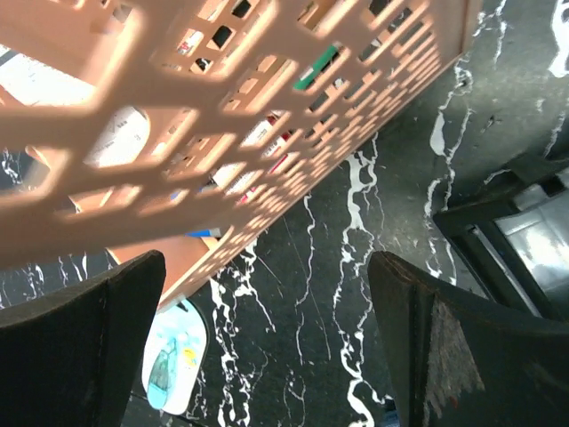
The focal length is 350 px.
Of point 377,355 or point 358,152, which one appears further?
point 377,355

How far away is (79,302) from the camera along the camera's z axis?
87 mm

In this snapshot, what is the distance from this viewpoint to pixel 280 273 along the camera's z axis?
305 mm

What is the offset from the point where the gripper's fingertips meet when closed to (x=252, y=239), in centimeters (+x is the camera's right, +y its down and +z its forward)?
(-2.0, 0.3, 15.4)

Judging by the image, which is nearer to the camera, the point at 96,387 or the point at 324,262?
the point at 96,387

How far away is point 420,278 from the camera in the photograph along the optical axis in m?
0.106

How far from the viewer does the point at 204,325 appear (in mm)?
359

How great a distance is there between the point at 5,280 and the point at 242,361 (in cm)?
41.2

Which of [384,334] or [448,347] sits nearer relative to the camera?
[448,347]

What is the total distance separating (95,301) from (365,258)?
20.9 centimetres

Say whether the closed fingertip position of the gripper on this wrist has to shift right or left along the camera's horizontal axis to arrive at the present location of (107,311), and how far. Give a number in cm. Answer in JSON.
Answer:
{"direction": "left", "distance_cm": 4.2}

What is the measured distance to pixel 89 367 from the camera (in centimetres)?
8.8

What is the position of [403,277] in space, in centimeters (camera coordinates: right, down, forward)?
(3.7, 1.9, 11.0)

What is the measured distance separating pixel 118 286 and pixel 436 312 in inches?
3.55

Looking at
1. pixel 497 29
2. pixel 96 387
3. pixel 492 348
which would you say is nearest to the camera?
pixel 492 348

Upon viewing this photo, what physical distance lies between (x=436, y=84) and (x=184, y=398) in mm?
406

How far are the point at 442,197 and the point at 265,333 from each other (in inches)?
7.81

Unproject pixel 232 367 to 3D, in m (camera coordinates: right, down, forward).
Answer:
(-0.054, 0.156, 0.359)

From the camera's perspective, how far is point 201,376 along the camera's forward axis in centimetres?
38.3

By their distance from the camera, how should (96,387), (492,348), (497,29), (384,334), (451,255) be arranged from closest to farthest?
1. (492,348)
2. (96,387)
3. (384,334)
4. (497,29)
5. (451,255)

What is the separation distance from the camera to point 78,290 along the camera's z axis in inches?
3.73

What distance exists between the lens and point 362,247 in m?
0.267

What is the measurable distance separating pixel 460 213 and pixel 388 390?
0.588 feet

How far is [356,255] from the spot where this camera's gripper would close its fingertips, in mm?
138

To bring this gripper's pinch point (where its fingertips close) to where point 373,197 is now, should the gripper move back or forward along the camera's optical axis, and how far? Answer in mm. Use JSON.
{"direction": "forward", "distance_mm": 105}

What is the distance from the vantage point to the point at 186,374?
0.390 metres

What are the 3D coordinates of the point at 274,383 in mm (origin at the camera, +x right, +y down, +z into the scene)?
(-11, 163, 340)
